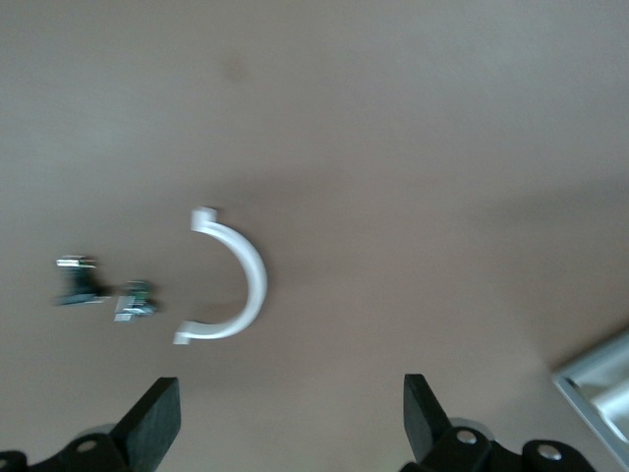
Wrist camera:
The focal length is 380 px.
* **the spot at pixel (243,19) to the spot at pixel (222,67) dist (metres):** 0.053
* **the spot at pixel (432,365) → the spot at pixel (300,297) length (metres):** 0.207
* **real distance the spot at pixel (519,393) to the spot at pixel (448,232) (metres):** 0.266
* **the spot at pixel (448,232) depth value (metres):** 0.461
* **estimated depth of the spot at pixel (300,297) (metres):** 0.503
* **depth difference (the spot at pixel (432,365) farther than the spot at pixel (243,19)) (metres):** 0.124
